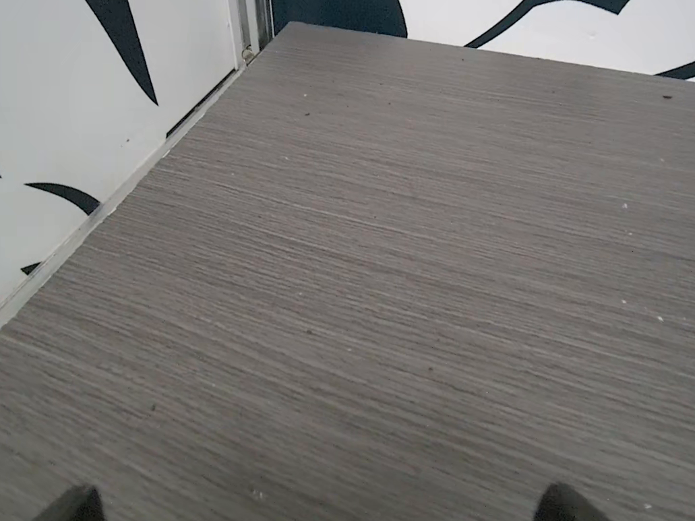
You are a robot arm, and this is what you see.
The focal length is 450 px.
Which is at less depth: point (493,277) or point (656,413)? Point (656,413).
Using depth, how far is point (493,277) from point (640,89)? 23.5 cm.
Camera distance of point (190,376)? 19.2 cm.
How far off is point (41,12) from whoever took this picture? 25.7 cm.
